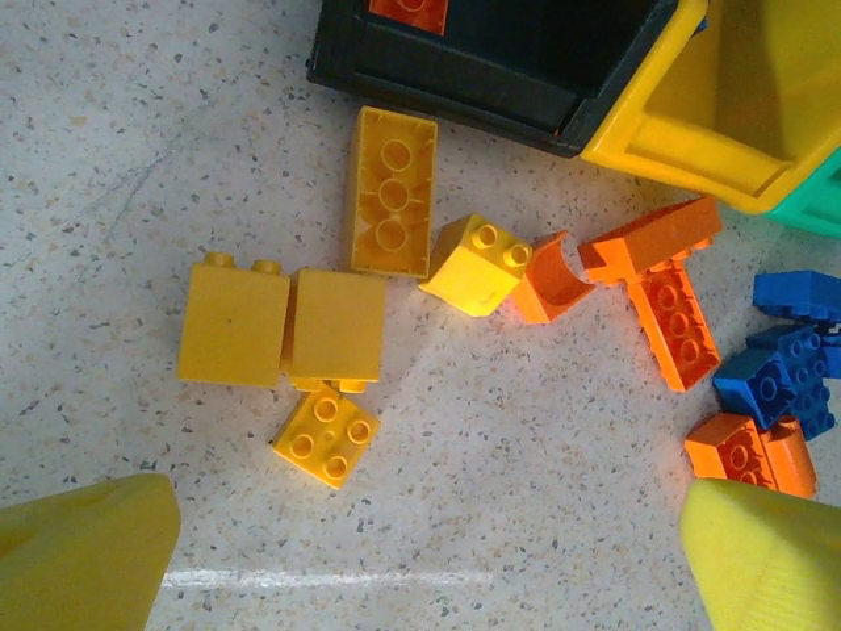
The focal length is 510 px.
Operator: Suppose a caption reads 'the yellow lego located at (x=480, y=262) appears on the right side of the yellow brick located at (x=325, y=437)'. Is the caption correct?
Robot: yes
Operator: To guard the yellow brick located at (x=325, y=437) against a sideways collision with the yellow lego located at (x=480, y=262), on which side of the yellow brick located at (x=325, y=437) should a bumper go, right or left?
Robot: right
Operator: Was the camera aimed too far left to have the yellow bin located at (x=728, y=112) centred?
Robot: yes
